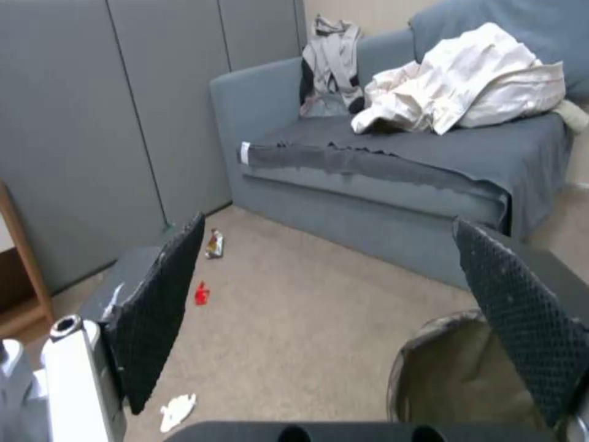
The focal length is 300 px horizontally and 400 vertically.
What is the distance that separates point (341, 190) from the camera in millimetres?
1073

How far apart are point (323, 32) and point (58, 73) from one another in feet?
4.265

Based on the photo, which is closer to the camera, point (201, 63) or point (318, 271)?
point (318, 271)

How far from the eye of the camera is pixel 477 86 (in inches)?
36.52

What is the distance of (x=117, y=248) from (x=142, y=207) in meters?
0.193

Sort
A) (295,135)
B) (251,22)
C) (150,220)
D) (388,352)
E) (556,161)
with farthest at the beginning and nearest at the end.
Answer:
(251,22) > (150,220) > (295,135) > (556,161) > (388,352)

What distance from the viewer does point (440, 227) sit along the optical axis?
2.772ft

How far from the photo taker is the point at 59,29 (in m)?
1.257

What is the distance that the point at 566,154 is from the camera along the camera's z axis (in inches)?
38.05

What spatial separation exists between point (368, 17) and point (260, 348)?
1436mm

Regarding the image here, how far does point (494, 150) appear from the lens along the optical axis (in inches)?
30.76

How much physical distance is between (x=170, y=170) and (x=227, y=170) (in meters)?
0.306

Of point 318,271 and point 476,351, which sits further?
point 318,271

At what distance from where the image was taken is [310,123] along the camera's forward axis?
157.9 cm

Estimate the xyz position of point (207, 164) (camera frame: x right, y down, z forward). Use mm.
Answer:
(-511, -275, 1754)

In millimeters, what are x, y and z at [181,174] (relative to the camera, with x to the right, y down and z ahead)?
(-631, -222, 1673)

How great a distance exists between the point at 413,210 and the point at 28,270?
4.218 feet

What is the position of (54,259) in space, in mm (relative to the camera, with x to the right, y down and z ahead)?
(-1100, 109, 1366)

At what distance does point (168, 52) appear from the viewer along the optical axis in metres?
1.533

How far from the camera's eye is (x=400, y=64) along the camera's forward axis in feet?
4.541

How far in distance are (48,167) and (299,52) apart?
4.913 feet

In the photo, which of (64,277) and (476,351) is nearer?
(476,351)

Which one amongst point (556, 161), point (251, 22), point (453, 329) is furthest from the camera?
point (251, 22)
